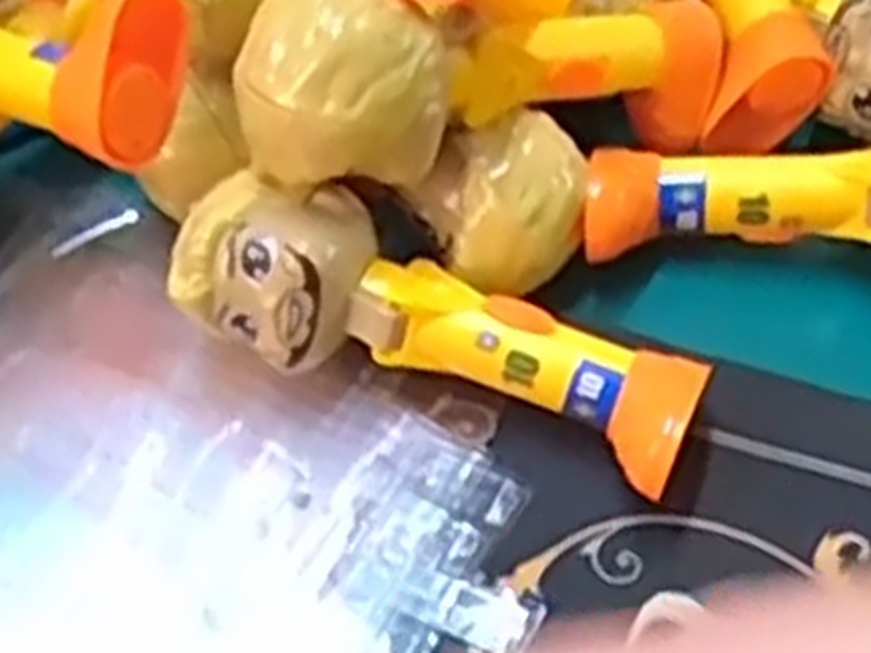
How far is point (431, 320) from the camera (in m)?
0.311
